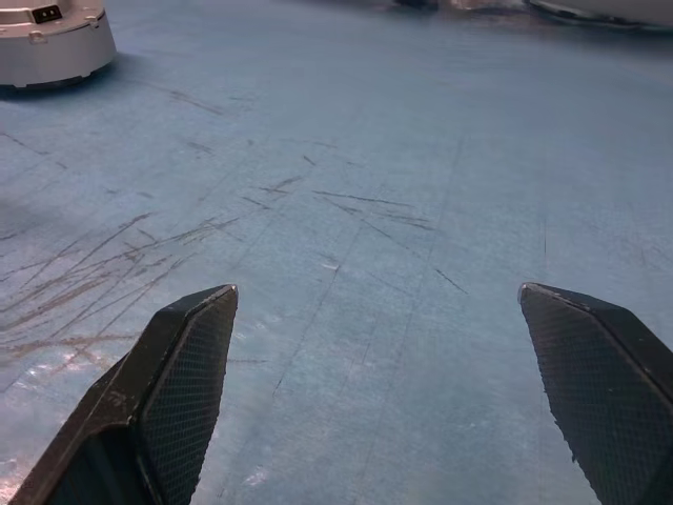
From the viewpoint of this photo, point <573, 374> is 0.079 metres away.
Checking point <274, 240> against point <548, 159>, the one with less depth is point <274, 240>.
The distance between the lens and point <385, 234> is 0.194 metres.
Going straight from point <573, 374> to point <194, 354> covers 0.072 metres.
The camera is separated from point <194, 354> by 0.076 metres.
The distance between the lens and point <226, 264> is 0.172 metres.
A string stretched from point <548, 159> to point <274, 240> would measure 0.180 metres.
